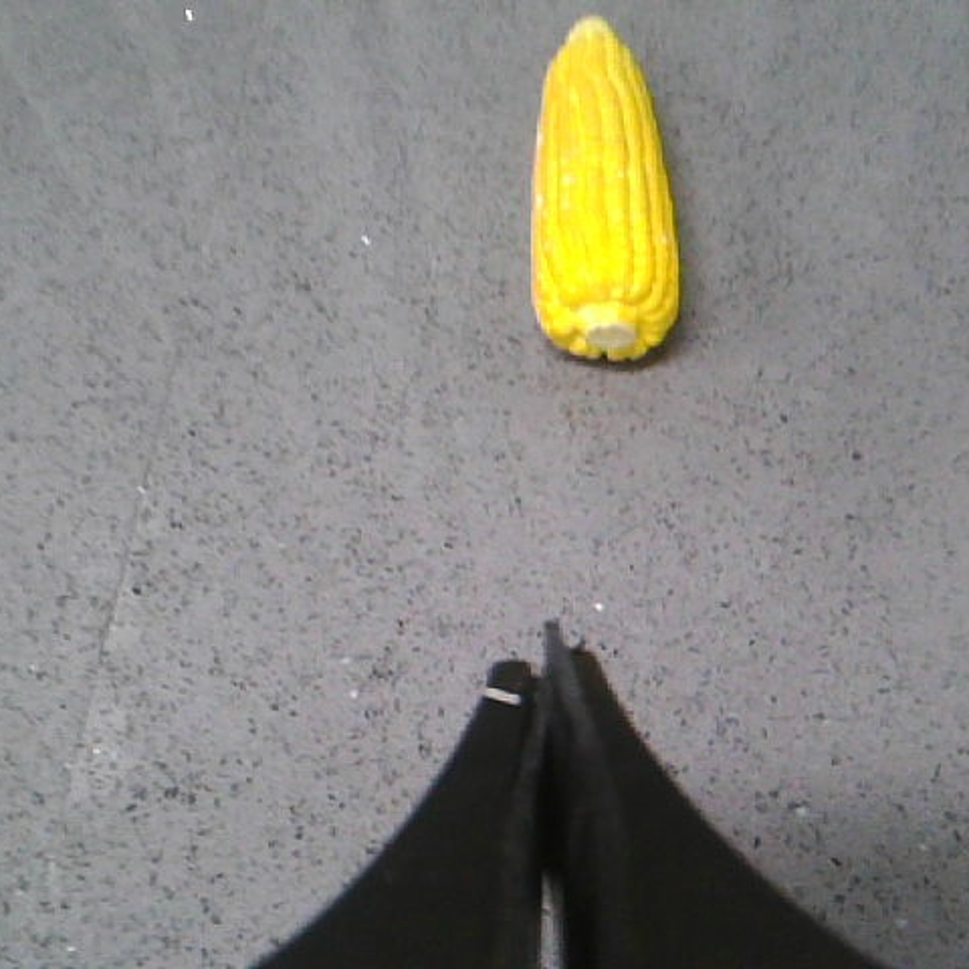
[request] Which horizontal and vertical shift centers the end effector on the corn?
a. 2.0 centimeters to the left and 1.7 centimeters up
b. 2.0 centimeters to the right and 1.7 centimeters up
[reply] b
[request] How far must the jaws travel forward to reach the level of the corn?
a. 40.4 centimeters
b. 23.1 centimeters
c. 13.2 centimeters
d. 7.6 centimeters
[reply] b
